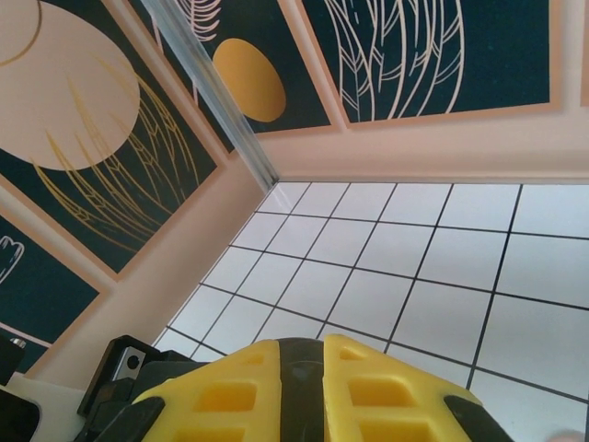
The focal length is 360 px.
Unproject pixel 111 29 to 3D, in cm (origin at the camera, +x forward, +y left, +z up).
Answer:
(62.3, 31.6, 33.7)

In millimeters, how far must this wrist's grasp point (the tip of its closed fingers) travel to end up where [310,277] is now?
511

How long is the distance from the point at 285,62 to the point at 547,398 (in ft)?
1.981

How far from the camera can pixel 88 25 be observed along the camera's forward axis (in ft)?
1.960

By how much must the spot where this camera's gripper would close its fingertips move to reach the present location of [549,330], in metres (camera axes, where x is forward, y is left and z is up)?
(0.295, -0.273, -0.079)

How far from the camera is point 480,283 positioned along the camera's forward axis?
1.512 feet

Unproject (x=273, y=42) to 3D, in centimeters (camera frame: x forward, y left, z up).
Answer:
(62.7, 3.5, 31.5)

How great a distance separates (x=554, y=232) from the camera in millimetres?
464

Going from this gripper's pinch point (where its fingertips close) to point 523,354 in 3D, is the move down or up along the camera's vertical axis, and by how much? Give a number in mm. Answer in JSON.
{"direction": "down", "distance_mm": 104}

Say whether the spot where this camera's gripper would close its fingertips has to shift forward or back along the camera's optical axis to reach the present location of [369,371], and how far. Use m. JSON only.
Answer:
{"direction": "back", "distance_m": 0.021}

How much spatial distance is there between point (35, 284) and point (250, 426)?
65.4 centimetres

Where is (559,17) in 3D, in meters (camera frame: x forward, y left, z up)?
(0.406, -0.298, 0.233)

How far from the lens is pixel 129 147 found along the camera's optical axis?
0.664 m

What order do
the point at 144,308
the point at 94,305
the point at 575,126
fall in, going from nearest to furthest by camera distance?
the point at 575,126, the point at 94,305, the point at 144,308

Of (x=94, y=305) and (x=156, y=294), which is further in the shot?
(x=156, y=294)

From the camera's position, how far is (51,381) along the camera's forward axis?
59.1 centimetres

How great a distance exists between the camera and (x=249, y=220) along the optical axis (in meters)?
0.805

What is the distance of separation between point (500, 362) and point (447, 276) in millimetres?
129

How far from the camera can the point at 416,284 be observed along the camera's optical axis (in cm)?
50.1

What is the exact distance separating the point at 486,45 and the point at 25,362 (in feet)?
2.660

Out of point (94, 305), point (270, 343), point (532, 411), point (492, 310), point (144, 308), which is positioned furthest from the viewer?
point (144, 308)

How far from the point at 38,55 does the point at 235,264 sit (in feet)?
1.527

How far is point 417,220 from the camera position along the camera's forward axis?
1.918ft

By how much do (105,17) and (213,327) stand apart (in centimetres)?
55.9

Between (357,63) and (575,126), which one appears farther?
(357,63)

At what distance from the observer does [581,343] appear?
36.7cm
